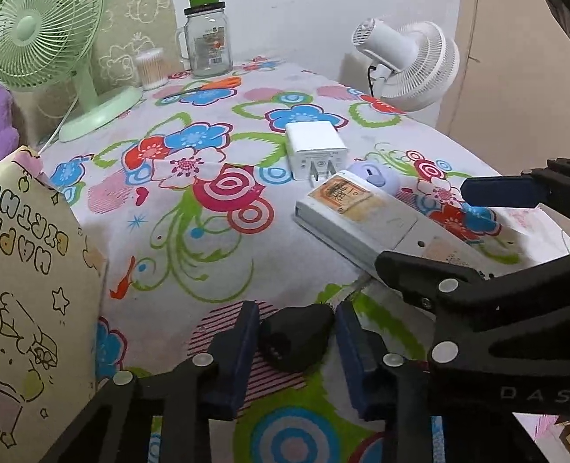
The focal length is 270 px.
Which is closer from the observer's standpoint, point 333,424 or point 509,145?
point 333,424

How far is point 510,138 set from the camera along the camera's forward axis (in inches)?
29.84

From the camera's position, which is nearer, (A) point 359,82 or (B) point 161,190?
(B) point 161,190

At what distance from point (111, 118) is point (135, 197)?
25.5cm

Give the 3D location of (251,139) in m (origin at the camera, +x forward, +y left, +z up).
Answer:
(0.238, 0.031, 0.085)

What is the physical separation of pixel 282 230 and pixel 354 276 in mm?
51

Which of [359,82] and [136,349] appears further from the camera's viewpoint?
[359,82]

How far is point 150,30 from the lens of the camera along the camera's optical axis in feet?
1.260

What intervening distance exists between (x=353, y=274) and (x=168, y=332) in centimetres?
10.2

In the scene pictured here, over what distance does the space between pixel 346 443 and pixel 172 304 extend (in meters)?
0.110

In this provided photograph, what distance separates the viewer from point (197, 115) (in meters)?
0.290

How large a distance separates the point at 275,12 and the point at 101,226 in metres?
0.612

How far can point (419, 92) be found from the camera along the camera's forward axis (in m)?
0.529

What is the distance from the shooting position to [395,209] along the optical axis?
0.471ft

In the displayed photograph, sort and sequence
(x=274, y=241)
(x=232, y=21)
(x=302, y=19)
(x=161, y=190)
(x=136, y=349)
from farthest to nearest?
(x=302, y=19)
(x=232, y=21)
(x=161, y=190)
(x=274, y=241)
(x=136, y=349)

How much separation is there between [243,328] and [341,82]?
2.689 feet

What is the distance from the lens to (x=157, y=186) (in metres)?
0.201

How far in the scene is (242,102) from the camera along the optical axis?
1.004 feet

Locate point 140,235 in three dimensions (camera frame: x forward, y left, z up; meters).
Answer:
(0.167, 0.099, -0.002)

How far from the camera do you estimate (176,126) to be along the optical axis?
0.276 m

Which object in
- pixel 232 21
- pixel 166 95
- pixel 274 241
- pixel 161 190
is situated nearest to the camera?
pixel 274 241

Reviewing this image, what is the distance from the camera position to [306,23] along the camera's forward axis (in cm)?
53.8

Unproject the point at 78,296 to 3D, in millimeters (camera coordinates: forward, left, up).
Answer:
(107, 108, -33)
